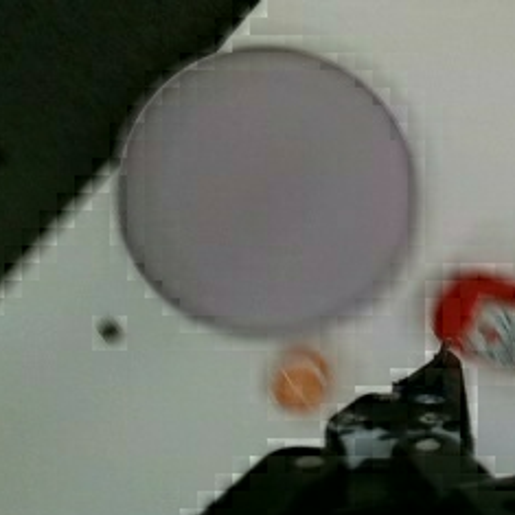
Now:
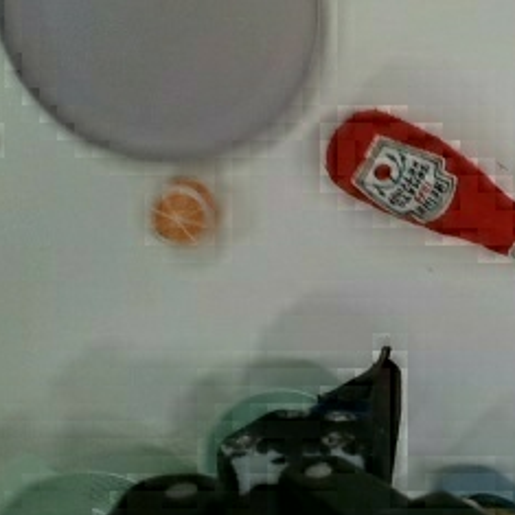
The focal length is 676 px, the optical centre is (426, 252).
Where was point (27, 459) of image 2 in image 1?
out of view
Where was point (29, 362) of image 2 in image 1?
out of view
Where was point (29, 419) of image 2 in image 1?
out of view
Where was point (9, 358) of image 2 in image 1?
out of view
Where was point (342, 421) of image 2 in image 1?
on the gripper
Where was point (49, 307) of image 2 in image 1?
out of view
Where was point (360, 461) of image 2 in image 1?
on the gripper
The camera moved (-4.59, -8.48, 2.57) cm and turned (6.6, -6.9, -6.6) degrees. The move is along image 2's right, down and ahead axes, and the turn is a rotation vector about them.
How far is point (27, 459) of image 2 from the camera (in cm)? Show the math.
In image 1: out of view, so can't triangulate
Estimated depth ≈ 49.1 cm
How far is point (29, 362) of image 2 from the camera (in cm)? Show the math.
In image 1: out of view, so can't triangulate
Estimated depth ≈ 48.4 cm
